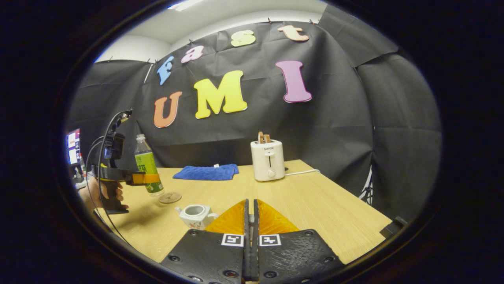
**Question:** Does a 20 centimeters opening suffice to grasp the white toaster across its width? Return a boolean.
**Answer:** True

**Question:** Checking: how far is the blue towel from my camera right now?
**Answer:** About 64.9 centimeters.

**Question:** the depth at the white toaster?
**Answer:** About 49.0 centimeters.

